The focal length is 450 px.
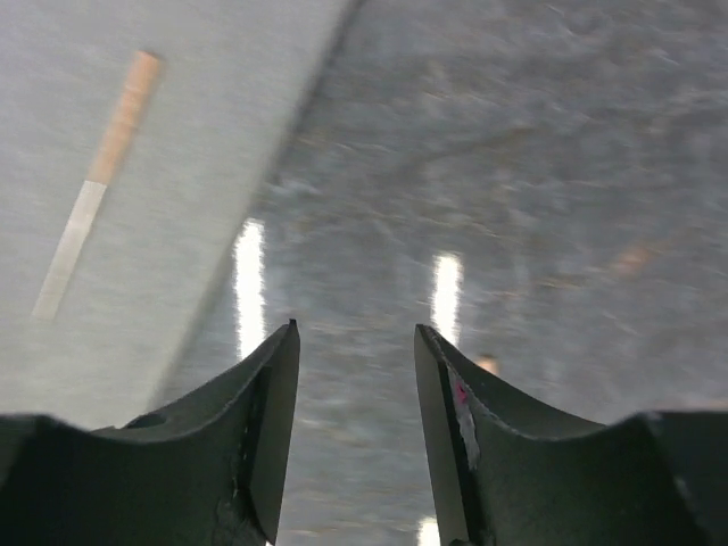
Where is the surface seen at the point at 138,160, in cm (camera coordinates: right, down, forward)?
(-13.3, -6.7, 26.1)

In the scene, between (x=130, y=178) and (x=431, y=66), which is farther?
(x=130, y=178)

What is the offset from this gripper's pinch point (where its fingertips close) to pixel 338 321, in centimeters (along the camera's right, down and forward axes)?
(-1.3, 0.8, 12.6)

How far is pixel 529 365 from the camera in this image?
272 millimetres

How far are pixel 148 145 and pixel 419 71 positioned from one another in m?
0.16

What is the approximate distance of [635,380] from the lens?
0.27 meters

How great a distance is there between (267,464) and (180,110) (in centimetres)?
22.2

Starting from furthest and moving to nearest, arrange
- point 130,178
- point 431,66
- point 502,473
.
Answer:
point 130,178 → point 431,66 → point 502,473

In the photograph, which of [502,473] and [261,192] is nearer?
[502,473]

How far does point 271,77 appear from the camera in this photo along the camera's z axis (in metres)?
0.25

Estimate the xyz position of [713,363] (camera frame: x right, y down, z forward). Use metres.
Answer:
(0.211, 0.054, 0.264)

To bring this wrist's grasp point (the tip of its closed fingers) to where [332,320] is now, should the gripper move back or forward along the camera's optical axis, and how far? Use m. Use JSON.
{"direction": "forward", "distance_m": 0.126}

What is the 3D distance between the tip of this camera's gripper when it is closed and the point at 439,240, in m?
0.13

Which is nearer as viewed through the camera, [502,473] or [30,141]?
[502,473]

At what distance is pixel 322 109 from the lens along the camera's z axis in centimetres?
25.0

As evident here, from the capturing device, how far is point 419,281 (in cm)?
26.6

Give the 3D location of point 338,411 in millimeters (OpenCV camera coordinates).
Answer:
(-15, 88, 287)

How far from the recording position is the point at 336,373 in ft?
0.92

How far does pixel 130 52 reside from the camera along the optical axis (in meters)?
0.25

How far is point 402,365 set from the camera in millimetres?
278

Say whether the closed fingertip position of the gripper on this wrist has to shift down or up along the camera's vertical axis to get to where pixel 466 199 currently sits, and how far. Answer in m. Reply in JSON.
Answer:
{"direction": "up", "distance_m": 0.063}

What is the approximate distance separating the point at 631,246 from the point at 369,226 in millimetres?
152

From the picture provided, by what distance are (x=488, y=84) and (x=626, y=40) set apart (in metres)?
0.07

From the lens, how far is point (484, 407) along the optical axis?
7.9cm

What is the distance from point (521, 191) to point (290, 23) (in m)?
0.16

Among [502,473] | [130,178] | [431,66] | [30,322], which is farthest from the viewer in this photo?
[30,322]

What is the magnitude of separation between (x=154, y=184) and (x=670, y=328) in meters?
0.32
